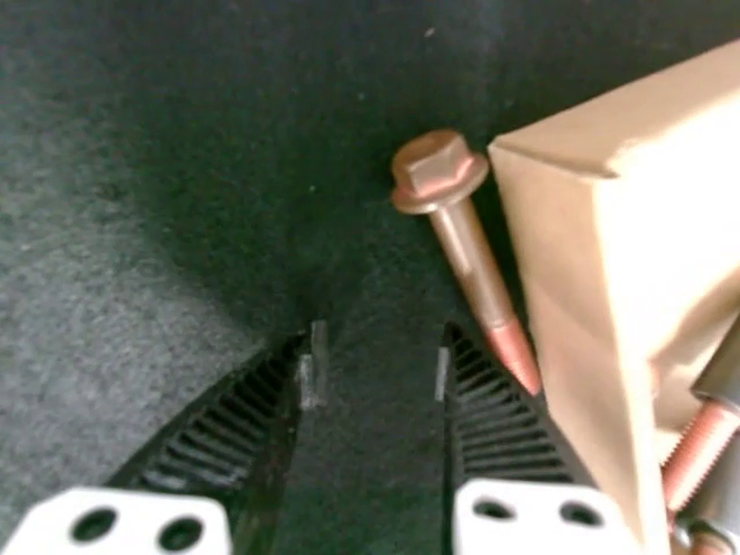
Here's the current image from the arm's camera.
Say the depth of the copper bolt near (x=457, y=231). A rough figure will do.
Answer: ~12 cm.
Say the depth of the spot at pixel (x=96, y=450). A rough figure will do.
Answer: ~12 cm.
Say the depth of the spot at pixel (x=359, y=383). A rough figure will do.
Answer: ~14 cm.
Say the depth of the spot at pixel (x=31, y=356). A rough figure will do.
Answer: ~11 cm.
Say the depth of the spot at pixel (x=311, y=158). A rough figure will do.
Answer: ~11 cm.
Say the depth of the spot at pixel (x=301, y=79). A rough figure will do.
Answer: ~11 cm.
